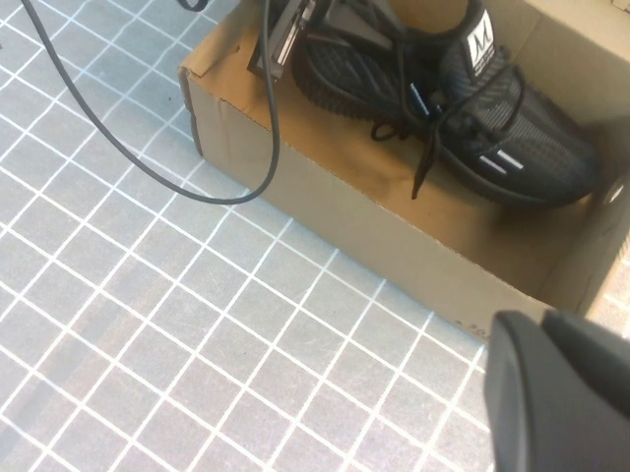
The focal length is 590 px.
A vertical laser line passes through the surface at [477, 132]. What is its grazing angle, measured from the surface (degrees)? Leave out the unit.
14
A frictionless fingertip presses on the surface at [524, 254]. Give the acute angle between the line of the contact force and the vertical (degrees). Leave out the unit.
1
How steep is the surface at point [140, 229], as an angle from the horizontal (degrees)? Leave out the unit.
0
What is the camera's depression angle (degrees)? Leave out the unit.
69
